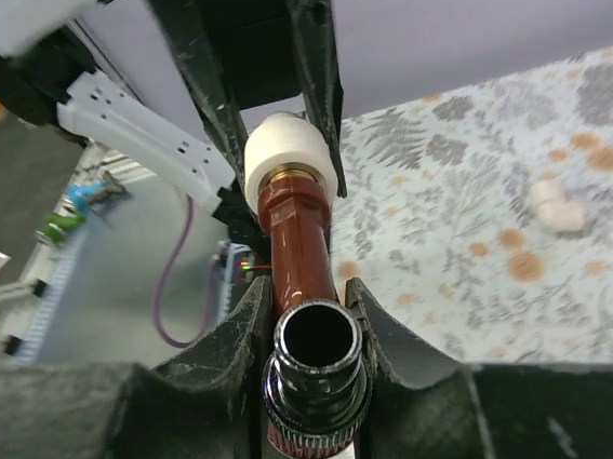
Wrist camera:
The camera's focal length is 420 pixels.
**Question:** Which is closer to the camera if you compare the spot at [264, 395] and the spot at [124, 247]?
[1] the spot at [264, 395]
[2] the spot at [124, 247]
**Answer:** 1

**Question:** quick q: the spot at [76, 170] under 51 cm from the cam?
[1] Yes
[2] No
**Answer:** 2

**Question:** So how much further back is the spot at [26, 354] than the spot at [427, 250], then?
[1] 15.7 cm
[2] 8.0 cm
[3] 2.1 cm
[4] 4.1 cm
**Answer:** 1

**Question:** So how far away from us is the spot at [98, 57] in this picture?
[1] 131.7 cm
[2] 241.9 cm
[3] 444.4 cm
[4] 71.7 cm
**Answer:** 4

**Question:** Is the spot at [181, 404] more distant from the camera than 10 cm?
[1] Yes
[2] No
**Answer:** 2

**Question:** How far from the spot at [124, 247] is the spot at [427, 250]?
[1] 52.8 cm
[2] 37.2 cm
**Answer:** 1

